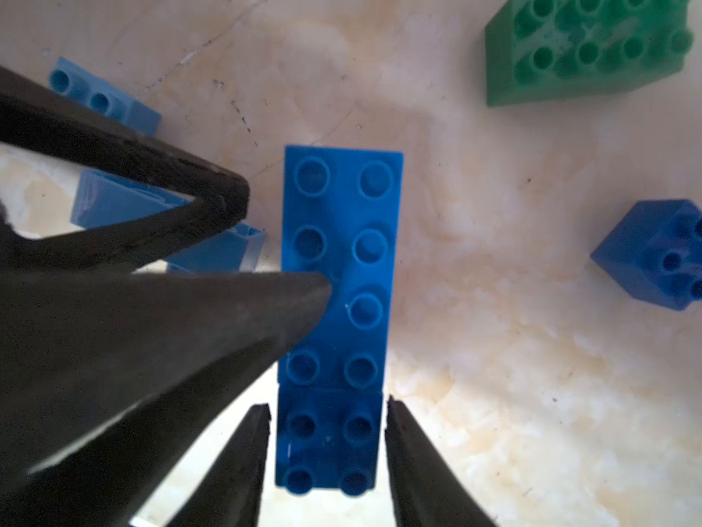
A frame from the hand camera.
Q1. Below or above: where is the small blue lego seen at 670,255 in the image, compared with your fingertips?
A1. In the image, the small blue lego seen at 670,255 is above the fingertips.

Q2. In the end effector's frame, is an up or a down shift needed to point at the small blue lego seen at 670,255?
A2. It's up.

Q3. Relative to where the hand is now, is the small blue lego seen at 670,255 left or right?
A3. Right.

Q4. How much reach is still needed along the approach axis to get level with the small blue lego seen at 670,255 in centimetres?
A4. About 5 centimetres.

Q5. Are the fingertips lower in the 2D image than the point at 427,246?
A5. Yes.

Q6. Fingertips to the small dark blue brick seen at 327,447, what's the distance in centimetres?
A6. About 1 centimetre.

